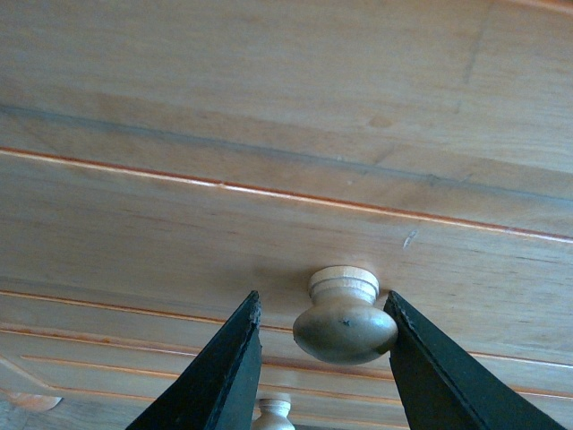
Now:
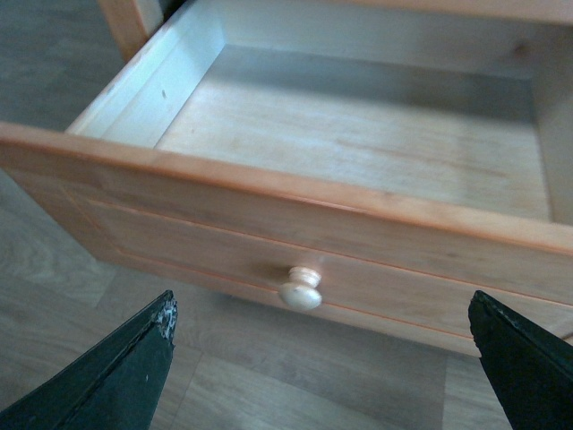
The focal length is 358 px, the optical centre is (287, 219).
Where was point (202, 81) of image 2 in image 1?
out of view
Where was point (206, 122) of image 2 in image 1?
out of view
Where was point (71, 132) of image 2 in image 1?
out of view
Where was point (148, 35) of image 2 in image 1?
out of view
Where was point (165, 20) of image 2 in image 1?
out of view
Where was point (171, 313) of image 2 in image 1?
on the gripper
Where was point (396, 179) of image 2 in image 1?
out of view
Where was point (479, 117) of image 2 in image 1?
out of view
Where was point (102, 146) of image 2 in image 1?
out of view
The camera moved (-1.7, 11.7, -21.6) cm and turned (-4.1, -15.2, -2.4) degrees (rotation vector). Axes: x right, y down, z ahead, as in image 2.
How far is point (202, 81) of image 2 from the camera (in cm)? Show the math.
Match in image 1: out of view, so can't triangulate
Estimated depth: about 37.6 cm
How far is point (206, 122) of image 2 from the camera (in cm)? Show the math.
Match in image 1: out of view, so can't triangulate
Estimated depth: about 34.2 cm
